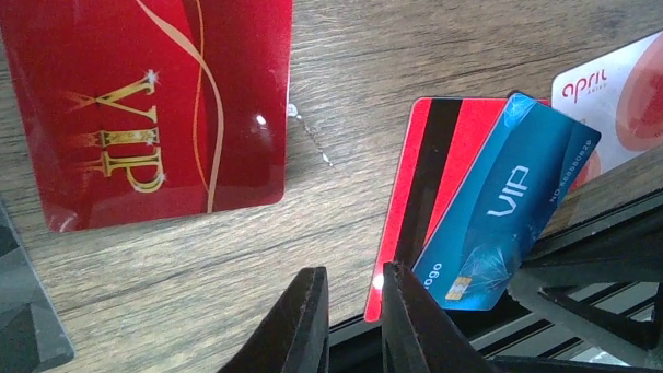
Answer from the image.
At a constant speed, which of the large red VIP card located at <152, 33> or the red striped card located at <437, 163> would the camera reach sooner if heading straight for it? Return JSON.
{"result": "the large red VIP card"}

If the large red VIP card located at <152, 33> and the red striped card located at <437, 163> swapped places, would the large red VIP card located at <152, 33> end up closer to the camera than it is now? Return JSON.
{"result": "no"}

To approach the red striped card located at <437, 163> from the side facing the large red VIP card located at <152, 33>, do I come in from the right or left, in the camera view? Return JSON.
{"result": "left"}

Which side of the blue card located at <502, 208>, left or right in the camera view, faces away from the large red VIP card located at <152, 33>? Return JSON.
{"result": "right"}

Which side edge of the image, right or left, would the red striped card located at <437, 163> reach first if pushed sideways along the shortest route out? Return JSON.
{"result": "right"}

